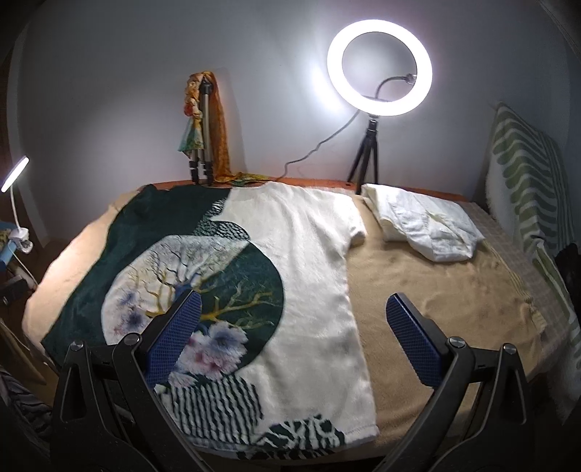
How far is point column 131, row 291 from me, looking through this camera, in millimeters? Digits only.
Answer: 272
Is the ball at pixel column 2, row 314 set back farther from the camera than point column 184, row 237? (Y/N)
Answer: Not in this picture.
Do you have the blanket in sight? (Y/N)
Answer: Y.
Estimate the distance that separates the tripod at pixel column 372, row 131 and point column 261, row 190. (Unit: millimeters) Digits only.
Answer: 323
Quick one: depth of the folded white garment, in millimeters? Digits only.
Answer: 379
